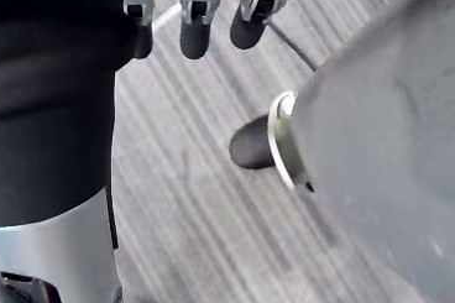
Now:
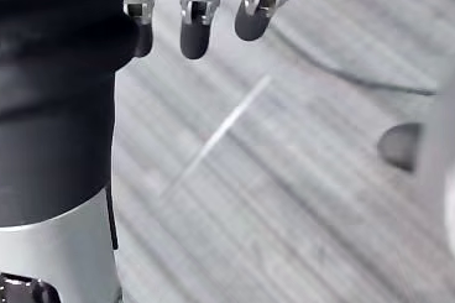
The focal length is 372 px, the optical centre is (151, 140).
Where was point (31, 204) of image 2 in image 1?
on the gripper
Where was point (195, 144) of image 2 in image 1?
hidden
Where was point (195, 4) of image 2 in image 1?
on the gripper
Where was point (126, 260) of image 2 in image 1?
hidden
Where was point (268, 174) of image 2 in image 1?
[225, 62]
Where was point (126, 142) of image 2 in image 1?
out of view
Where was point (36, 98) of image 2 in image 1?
on the gripper
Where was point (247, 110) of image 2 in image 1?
out of view
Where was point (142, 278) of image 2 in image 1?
hidden
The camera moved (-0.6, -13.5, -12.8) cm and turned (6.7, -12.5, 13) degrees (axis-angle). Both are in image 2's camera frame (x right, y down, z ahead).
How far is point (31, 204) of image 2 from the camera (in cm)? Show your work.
In image 1: it moves with the camera, so can't triangulate
Depth by eye ~ 6.0 cm
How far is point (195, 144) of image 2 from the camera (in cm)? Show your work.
In image 1: hidden, so can't triangulate
Depth by eye ~ 66.9 cm
